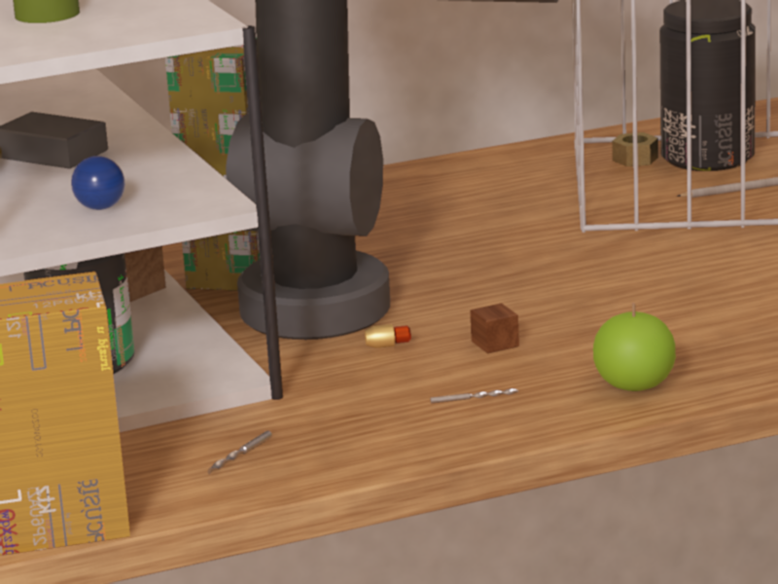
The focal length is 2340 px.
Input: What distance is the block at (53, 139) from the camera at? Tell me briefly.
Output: Around 6.0 feet.
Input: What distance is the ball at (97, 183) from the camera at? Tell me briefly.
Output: Around 5.6 feet.
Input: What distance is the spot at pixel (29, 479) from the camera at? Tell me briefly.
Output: Around 5.1 feet.
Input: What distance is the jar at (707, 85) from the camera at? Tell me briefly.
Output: Around 7.1 feet.
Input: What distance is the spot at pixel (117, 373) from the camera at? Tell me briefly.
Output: Around 5.9 feet.
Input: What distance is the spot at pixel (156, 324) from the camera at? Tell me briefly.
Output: Around 6.2 feet.
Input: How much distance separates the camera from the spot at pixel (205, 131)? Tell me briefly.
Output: 6.3 feet or so.
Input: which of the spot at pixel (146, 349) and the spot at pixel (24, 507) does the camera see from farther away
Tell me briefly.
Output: The spot at pixel (146, 349).
